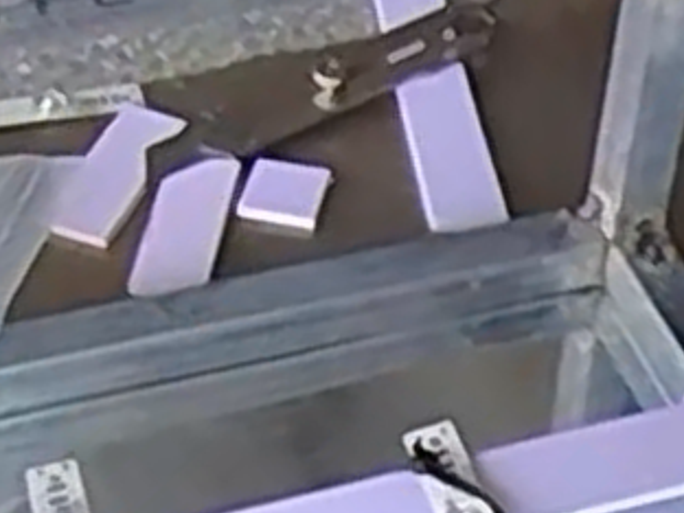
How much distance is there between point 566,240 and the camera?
20.70 inches

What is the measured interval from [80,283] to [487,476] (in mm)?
162

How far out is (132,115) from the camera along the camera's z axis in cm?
59.4

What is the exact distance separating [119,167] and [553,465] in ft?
0.662

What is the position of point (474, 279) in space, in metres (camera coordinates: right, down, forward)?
(0.043, 0.007, 0.520)

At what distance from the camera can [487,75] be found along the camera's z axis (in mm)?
622

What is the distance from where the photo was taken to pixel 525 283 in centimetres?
53.2

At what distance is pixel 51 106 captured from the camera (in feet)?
1.976

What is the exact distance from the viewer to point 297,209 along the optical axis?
0.564 meters

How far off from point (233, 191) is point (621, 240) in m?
0.138

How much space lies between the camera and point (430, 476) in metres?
0.443

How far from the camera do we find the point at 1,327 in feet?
1.579

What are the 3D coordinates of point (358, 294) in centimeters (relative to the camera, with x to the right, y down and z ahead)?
(0.5, 1.2, 51.7)

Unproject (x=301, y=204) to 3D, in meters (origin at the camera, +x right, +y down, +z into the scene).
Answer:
(-0.014, -0.018, 0.565)

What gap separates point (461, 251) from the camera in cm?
52.6
